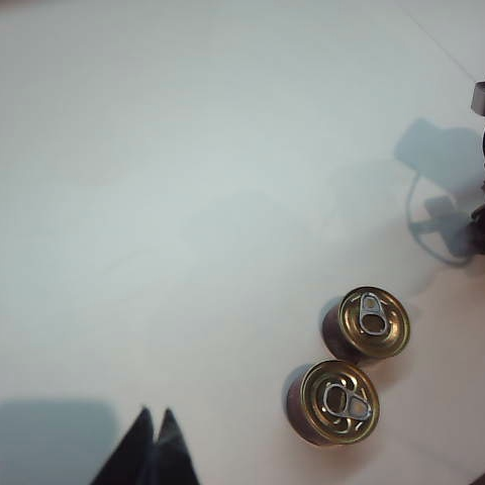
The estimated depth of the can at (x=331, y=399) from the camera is 30.7 centimeters.
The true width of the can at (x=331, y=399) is 6.2 centimeters.
